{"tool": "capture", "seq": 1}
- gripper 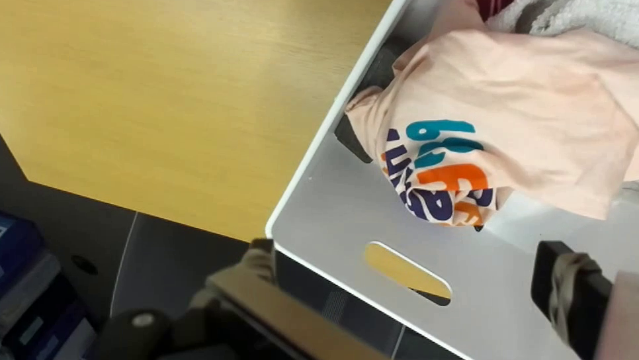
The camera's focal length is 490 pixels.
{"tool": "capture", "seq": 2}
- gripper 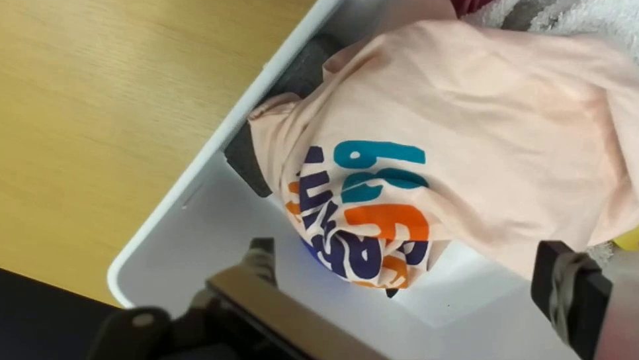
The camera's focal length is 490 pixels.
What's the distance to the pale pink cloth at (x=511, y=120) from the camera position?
Around 24.1 centimeters.
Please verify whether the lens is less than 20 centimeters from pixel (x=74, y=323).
no
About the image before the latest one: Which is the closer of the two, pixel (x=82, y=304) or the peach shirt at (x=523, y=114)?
The peach shirt at (x=523, y=114) is closer.
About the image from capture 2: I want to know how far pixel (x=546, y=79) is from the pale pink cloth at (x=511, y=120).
About 2.5 centimeters, straight-line.
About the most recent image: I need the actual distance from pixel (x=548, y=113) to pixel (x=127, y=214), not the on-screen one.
Approximately 38.3 centimeters.
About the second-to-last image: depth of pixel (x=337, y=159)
Pixel (x=337, y=159) sits about 51.0 centimeters away.
